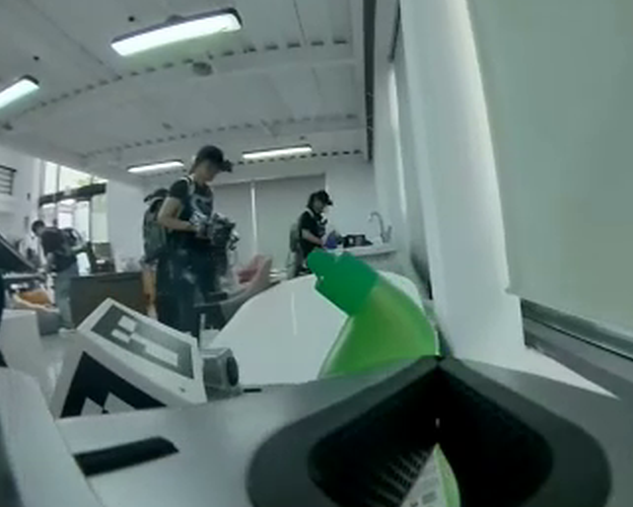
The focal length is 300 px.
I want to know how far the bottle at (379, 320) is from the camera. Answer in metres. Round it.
Estimated at 0.17 m.

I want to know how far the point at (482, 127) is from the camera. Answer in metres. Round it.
Estimated at 0.65 m.

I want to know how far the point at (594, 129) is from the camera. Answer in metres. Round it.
Estimated at 0.26 m.

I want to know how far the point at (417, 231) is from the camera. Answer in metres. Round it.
Estimated at 1.94 m.

